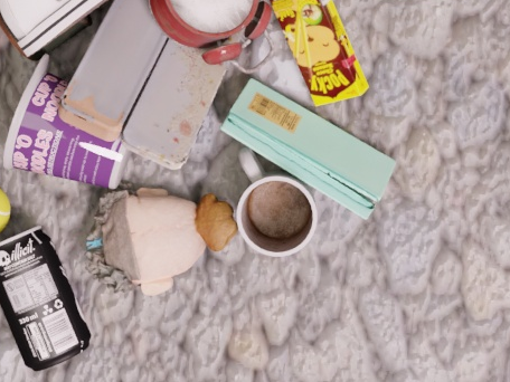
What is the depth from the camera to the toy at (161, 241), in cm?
113.9
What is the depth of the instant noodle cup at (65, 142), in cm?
113.4
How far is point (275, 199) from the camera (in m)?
1.069
